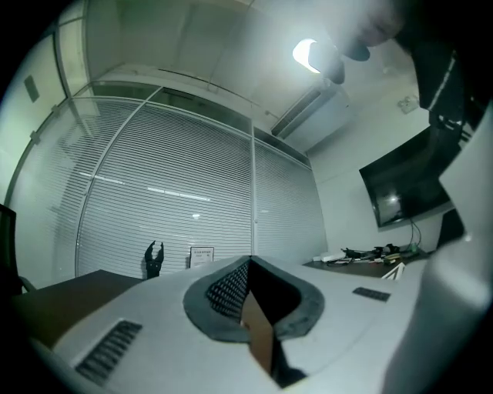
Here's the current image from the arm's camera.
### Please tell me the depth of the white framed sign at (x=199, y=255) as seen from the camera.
58.5 cm.

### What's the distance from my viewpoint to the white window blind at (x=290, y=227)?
117.2 cm.

